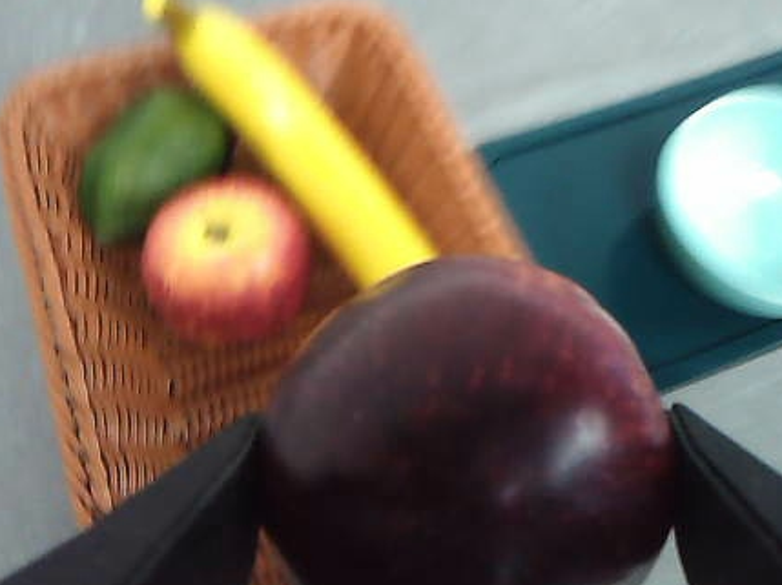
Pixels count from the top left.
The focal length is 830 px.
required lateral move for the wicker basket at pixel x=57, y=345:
left
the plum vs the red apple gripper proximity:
plum
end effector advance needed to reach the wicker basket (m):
0.19
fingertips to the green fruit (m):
0.29
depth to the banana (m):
0.38
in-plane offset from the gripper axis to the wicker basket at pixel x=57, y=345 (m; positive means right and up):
-0.16, -0.09
